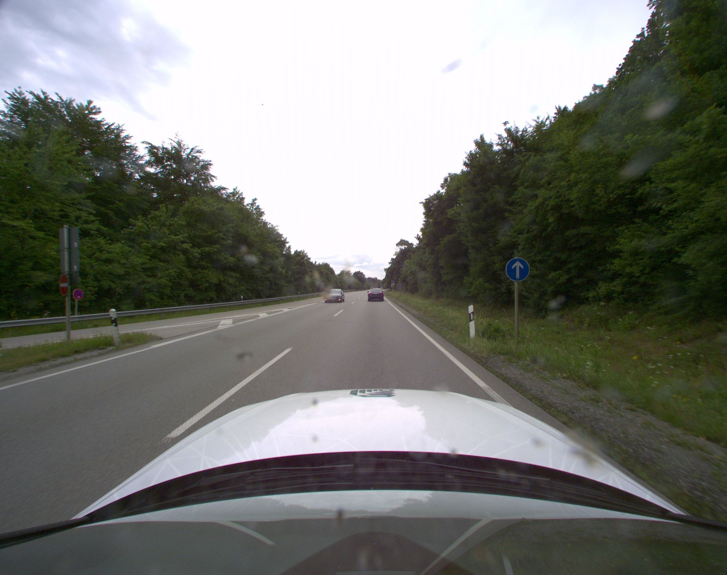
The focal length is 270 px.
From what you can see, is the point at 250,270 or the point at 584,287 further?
the point at 250,270

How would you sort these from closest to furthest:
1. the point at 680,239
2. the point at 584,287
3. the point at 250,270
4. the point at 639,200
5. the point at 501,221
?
the point at 680,239 < the point at 639,200 < the point at 584,287 < the point at 501,221 < the point at 250,270

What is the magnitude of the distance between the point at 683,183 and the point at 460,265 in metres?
16.0

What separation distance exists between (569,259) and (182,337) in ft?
43.0

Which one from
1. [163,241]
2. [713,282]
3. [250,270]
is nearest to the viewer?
[713,282]

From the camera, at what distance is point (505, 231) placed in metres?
12.8

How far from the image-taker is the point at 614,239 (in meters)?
7.56

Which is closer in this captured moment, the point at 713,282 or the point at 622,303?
the point at 713,282

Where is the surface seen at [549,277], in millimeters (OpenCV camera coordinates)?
(6630, -288, 9962)

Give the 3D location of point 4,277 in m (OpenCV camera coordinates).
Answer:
(-20.44, -0.45, 15.25)

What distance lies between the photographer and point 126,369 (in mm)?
5299

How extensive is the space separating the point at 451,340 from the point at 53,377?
8.46 metres

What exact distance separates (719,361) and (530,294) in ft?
22.8

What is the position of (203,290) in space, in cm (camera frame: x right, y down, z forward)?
(-1557, 42, 2560)

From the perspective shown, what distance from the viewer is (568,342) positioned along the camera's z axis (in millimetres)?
7517

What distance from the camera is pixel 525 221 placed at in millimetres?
10203

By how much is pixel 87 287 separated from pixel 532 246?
24957mm

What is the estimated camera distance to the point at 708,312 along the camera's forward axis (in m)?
5.76

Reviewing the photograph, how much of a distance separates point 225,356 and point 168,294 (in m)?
21.5

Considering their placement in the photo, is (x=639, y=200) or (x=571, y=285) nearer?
(x=639, y=200)

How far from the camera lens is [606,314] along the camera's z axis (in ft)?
26.4

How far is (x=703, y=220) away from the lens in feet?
16.1

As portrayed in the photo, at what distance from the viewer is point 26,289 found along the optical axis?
51.3ft
